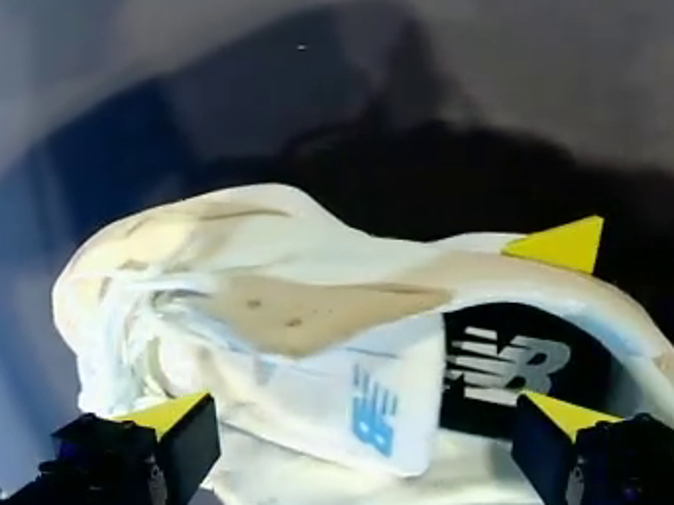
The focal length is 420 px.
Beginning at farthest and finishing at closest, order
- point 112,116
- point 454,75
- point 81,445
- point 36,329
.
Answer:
point 36,329 > point 112,116 > point 454,75 > point 81,445

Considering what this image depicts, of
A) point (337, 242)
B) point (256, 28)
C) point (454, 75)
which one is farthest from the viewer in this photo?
point (256, 28)

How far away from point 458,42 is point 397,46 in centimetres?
2.9

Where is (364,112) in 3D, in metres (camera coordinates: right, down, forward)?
(0.012, -0.066, 0.189)

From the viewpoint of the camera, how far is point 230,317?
10.2 centimetres

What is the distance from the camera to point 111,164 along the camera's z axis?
0.232 m

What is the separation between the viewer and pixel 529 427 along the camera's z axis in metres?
0.090

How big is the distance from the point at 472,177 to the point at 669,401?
0.422ft

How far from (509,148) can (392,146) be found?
2.16 inches

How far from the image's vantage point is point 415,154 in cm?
18.5

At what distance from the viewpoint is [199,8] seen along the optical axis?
0.203 meters

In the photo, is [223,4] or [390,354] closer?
[390,354]

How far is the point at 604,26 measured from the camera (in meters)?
0.151

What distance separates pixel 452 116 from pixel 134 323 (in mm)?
160

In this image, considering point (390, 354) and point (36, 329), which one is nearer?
point (390, 354)

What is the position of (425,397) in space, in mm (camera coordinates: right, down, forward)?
(23, 39, 105)

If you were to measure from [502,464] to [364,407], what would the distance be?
6.1 centimetres

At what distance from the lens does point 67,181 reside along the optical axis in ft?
0.804

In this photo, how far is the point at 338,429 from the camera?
4.58 inches

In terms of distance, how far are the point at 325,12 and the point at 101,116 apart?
158mm

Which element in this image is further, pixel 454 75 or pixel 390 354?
pixel 454 75

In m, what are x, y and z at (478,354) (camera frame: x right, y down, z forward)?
(0.054, 0.040, 0.151)

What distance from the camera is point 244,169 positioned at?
0.208 meters
